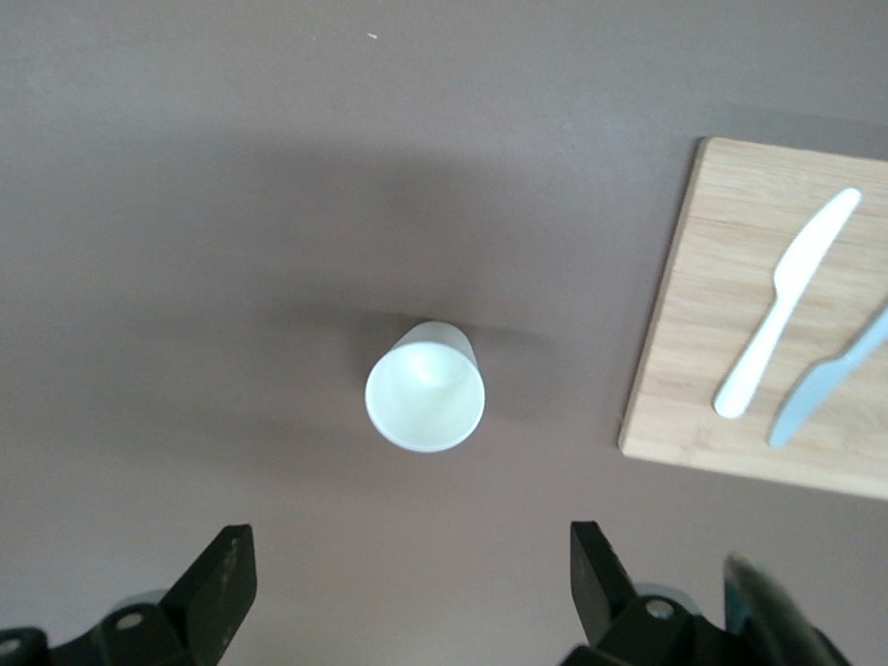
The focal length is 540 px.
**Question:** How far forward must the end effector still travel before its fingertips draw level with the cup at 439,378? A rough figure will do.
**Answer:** 25 cm

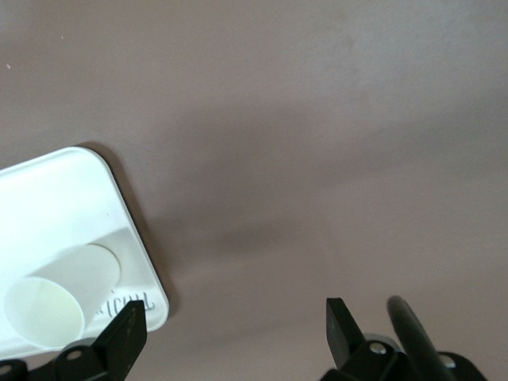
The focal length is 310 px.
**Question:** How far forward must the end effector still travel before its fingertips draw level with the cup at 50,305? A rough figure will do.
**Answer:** 14 cm

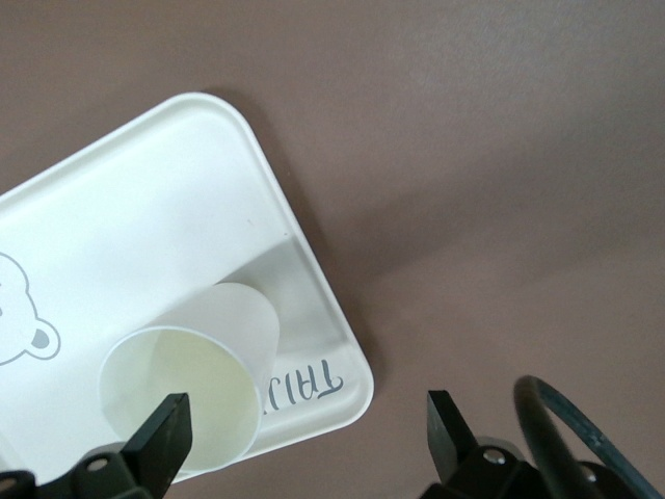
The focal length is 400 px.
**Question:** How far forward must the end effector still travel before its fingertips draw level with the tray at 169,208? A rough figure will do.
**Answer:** 8 cm

